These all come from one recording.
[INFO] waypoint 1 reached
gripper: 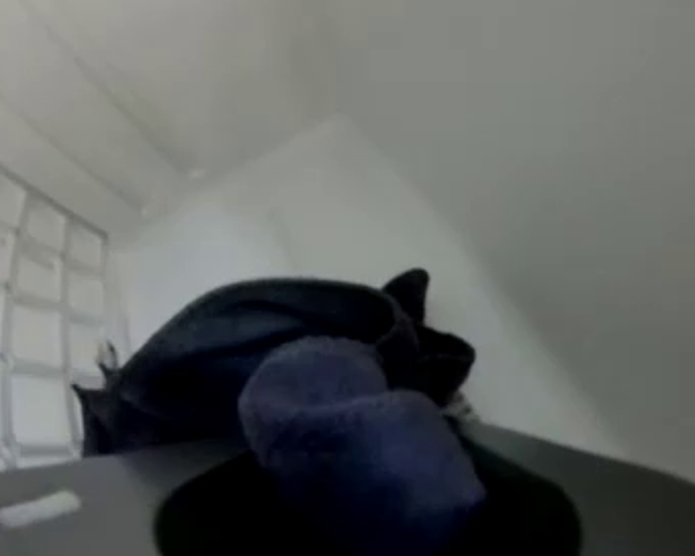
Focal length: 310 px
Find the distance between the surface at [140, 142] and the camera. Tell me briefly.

About 14.7 cm from the camera.

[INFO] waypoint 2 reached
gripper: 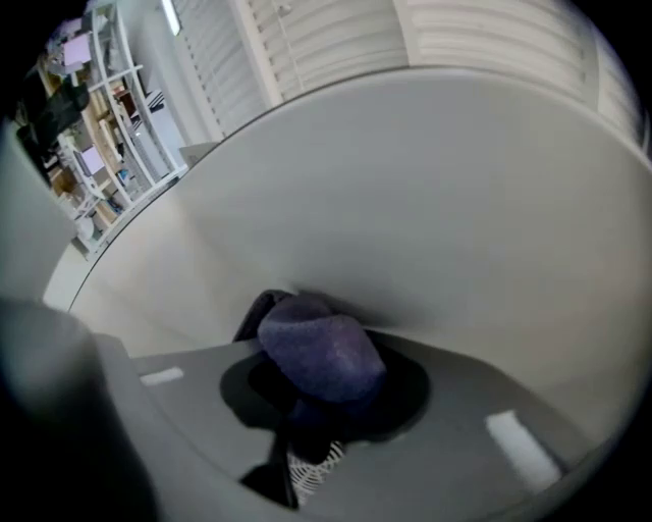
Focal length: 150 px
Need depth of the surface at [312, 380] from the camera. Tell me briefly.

Roughly 5.9 cm from the viewpoint.

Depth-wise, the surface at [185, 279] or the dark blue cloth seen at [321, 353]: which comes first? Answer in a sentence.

It looks like the dark blue cloth seen at [321, 353] is nearer.

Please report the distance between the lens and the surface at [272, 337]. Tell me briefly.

Approximately 6.6 cm.

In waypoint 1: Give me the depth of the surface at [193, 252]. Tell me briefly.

That's 16.1 cm.

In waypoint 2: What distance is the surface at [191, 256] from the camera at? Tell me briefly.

The depth is 13.4 cm.

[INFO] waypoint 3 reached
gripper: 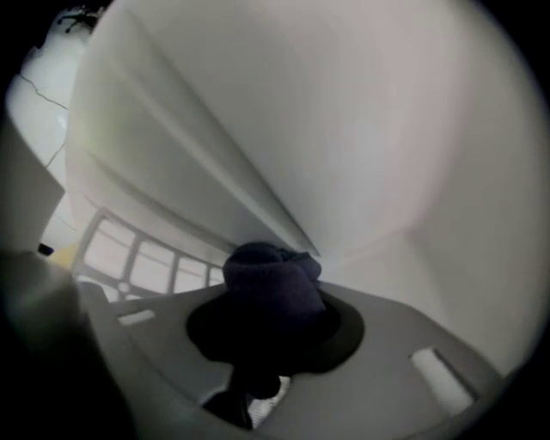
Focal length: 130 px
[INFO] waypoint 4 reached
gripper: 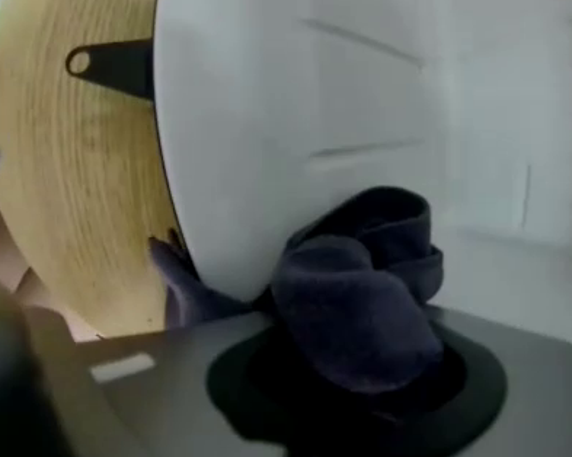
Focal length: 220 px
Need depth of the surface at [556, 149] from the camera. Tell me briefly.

It's 6.6 cm away.

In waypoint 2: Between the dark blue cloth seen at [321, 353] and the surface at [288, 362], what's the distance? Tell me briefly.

The distance is about 1.8 cm.

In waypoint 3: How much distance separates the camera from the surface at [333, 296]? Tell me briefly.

7.1 cm from the camera.

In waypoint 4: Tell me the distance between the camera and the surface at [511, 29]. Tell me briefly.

Roughly 5.9 cm.

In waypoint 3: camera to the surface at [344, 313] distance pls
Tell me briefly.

5.6 cm or so.

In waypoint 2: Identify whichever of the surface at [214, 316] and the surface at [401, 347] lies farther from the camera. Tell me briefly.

I'd go with the surface at [214, 316].

